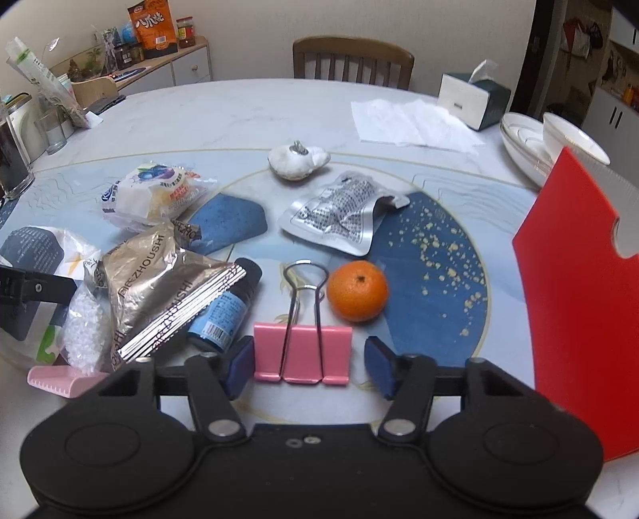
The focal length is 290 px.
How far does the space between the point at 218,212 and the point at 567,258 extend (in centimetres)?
27.4

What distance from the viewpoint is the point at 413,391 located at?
0.07 meters

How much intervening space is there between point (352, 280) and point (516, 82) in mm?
1338

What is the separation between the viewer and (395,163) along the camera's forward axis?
0.30 metres

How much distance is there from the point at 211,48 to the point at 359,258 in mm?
1241

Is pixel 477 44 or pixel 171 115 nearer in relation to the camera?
pixel 171 115

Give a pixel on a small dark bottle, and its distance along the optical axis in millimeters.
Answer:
[225, 310], 160 millimeters

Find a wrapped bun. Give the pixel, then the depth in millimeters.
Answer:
(151, 195), 192 millimeters

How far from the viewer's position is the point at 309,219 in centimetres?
22.5

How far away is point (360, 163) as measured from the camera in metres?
0.30

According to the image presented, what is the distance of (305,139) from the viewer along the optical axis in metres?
0.33

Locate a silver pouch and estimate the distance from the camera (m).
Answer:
(340, 215), 0.225 m

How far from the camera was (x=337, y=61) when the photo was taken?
0.94m

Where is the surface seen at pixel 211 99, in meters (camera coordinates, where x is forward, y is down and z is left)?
(0.438, -0.306, 0.178)

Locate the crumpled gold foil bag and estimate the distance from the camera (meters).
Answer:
(160,287), 0.152 meters

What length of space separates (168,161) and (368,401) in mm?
325

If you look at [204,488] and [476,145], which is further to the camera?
[476,145]

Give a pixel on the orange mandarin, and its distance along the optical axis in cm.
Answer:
(357, 291), 16.5 cm

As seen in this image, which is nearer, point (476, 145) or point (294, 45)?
point (476, 145)

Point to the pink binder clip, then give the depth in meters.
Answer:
(303,353), 0.152 meters

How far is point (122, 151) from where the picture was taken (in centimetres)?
33.3

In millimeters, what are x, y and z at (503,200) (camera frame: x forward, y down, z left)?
(275, -81, -211)

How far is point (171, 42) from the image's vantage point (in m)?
0.74
